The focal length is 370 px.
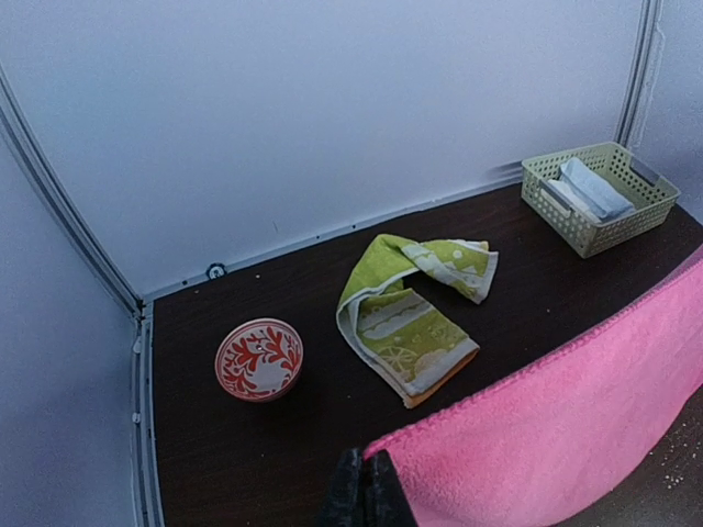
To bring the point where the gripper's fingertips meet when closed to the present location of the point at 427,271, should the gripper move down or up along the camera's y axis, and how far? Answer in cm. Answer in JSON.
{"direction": "up", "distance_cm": 5.7}

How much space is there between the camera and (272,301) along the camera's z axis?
1.845 ft

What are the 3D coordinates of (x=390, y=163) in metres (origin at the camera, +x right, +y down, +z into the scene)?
(0.052, -0.195, 0.625)

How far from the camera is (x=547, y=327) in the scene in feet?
1.550

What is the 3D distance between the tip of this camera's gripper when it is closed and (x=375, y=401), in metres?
0.358

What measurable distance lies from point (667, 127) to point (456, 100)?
569mm

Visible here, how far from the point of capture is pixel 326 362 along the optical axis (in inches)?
18.87

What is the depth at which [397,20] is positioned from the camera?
0.456 meters

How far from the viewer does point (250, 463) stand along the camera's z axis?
0.391m

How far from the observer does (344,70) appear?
490 millimetres

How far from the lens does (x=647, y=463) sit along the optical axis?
1.038 feet

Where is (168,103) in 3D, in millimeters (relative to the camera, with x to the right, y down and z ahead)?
(-268, -238, 431)

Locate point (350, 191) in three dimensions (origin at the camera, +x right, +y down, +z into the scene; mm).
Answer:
(-17, -146, 639)

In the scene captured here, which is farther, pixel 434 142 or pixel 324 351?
pixel 434 142

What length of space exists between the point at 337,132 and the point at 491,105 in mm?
295

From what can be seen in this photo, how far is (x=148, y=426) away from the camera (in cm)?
44.0

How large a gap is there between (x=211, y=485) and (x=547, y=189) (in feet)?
2.182

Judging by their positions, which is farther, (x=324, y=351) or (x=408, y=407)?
(x=324, y=351)

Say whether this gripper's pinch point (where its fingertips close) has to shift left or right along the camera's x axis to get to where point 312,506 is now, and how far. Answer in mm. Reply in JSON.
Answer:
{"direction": "left", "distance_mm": 55}

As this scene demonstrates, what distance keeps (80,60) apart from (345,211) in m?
0.505

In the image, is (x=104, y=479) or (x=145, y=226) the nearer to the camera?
(x=104, y=479)

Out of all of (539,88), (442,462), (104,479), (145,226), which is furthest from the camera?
(539,88)

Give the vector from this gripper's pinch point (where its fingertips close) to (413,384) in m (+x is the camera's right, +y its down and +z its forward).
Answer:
(0.063, 0.081, 0.339)

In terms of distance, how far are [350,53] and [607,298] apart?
0.539m

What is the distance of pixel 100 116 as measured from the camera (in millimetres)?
399

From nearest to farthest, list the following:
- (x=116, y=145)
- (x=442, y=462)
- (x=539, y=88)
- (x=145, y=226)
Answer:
(x=442, y=462), (x=116, y=145), (x=145, y=226), (x=539, y=88)

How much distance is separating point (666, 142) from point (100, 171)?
1.159 metres
